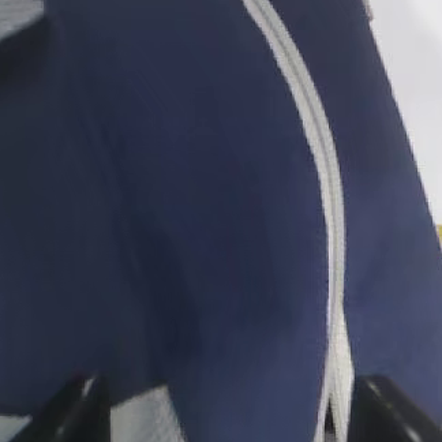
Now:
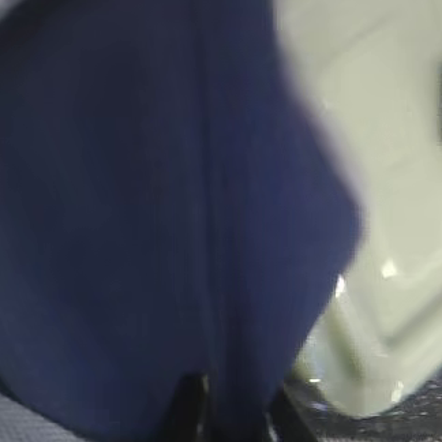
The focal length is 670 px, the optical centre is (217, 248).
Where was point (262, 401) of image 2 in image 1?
on the gripper
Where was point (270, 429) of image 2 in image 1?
on the gripper
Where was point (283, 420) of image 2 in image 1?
on the gripper
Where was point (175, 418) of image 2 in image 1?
on the gripper
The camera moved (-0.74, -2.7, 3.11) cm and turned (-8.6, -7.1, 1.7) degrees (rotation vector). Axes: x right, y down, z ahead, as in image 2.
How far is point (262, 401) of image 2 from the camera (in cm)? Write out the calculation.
Same point in image 1: it moves with the camera, so can't triangulate
Depth by eye ~ 10.7 cm
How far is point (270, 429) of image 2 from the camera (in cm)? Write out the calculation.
Same point in image 1: it moves with the camera, so can't triangulate
Depth by eye ~ 10.0 cm
